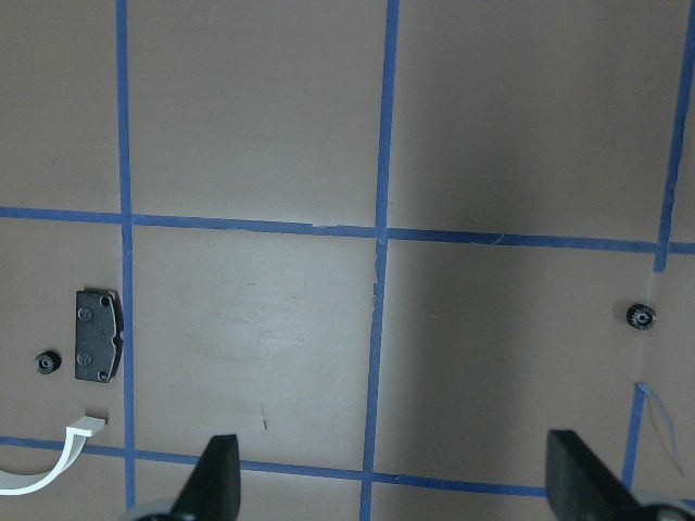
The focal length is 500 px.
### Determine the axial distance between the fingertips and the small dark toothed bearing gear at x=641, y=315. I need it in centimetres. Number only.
28.0

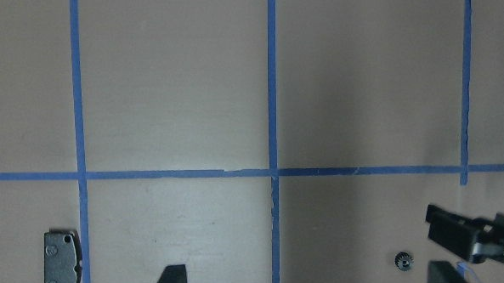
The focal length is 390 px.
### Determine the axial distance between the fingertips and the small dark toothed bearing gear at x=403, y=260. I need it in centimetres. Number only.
33.3

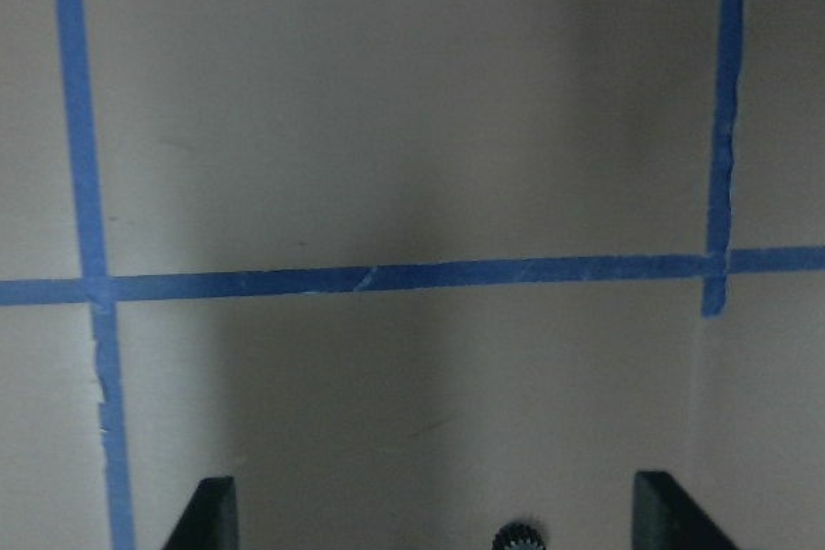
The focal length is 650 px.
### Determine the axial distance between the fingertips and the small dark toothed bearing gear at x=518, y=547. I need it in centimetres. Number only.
10.3

